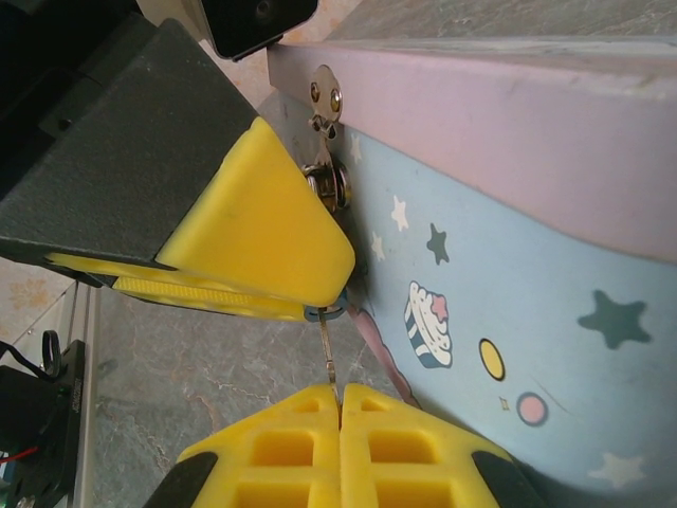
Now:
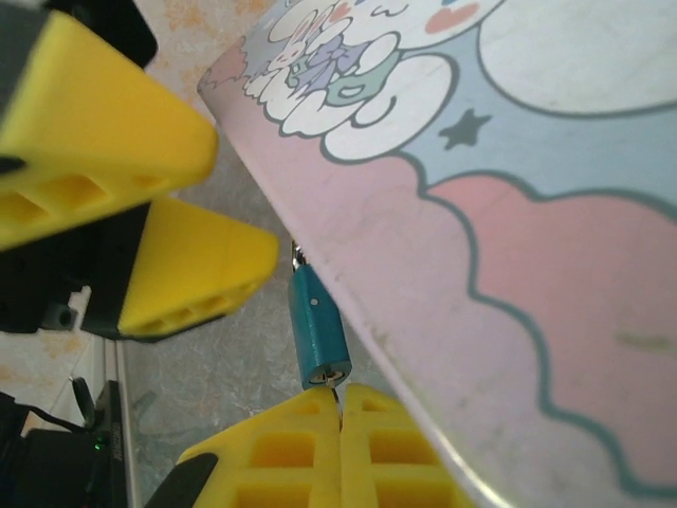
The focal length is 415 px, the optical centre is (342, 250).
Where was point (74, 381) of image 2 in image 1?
[45, 333]
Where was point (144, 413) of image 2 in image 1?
[110, 374]
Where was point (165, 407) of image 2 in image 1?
[134, 372]
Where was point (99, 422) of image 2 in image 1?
[61, 375]
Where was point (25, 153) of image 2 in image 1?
moved
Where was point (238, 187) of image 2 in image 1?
hidden
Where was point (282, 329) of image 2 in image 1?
[262, 324]
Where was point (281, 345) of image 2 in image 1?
[259, 336]
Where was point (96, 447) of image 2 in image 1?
[58, 395]
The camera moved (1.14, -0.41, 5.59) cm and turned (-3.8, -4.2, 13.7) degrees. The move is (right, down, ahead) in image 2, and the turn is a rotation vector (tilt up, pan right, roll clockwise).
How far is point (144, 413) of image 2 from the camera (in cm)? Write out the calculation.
Match in image 1: (110, 374)
Lens distortion: small
With the camera's turn undone = (110, 374) rotated by (3.8, 4.2, -13.7) degrees = (183, 386)
Shift in x = 183 - 144 = 39 px
Pixels from centre = 183 - 342 = -159 px
Depth = (focal length * move right - pixels from centre * move ahead) / shift = (415 * 1.14 - (-159) * 5.59) / 39 = (473.1 - (-888.81)) / 39 = 1361.91 / 39 = 34.9 cm
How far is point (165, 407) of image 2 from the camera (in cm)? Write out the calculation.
Match in image 1: (134, 372)
Lens distortion: small
With the camera's turn undone = (134, 372) rotated by (3.8, 4.2, -13.7) degrees = (204, 379)
Shift in x = 204 - 165 = 39 px
Pixels from centre = 204 - 342 = -138 px
Depth = (focal length * move right - pixels from centre * move ahead) / shift = (415 * 1.14 - (-138) * 5.59) / 39 = (473.1 - (-771.42)) / 39 = 1244.52 / 39 = 31.9 cm
